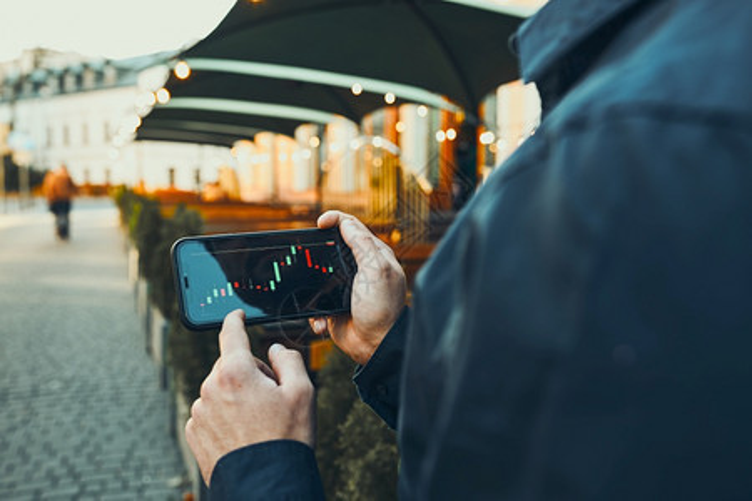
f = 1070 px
How far is the point at x=223, y=394 from where the picture was taken?
[A] 686 mm
[B] 472 mm
[C] 998 mm
Answer: A
Which of the point at x=634, y=253 and the smartphone is at the front, depth-wise?
[A] the point at x=634, y=253
[B] the smartphone
Answer: A
Can you tell if the point at x=577, y=353 is closer to the camera than the point at x=243, y=381?
[A] No
[B] Yes
Answer: B
